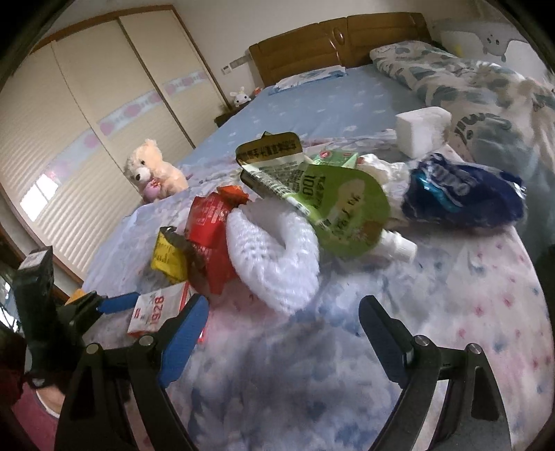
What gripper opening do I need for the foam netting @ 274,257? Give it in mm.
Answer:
52mm
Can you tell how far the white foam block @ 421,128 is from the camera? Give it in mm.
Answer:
175mm or so.
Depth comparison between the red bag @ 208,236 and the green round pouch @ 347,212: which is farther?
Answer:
The red bag sits farther back.
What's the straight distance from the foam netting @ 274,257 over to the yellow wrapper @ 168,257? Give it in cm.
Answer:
Somewhere around 13.6cm.
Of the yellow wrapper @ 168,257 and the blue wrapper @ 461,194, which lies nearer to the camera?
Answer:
Should be the blue wrapper.
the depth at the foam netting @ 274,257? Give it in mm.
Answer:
Its depth is about 117mm.
